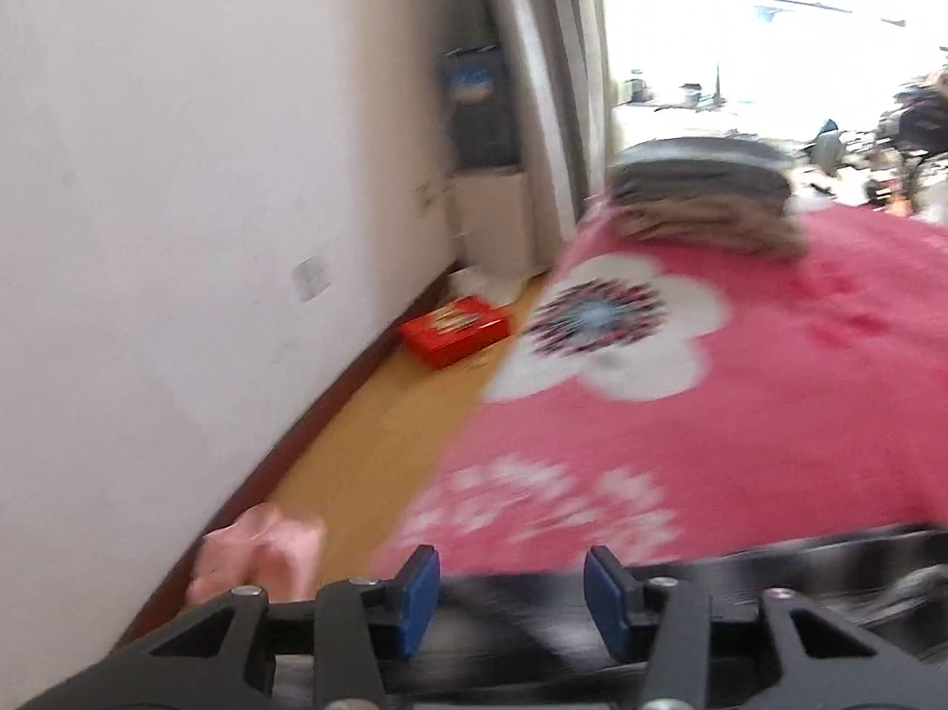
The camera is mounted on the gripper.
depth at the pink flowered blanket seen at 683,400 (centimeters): 37.1
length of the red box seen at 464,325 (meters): 0.266
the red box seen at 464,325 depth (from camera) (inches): 53.4
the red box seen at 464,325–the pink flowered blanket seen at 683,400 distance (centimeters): 104.7
